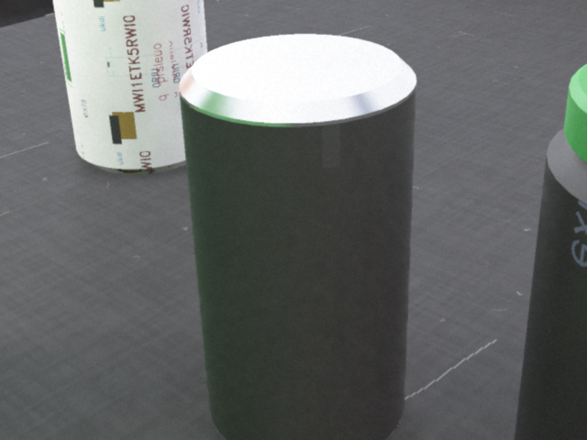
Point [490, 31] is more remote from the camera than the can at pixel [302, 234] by 450 mm.
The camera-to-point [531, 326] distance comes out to 241 mm.
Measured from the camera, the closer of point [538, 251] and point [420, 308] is point [538, 251].
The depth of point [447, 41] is 667 mm.
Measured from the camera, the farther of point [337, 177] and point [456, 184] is point [456, 184].
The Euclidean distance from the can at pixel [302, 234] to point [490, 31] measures 496 mm.
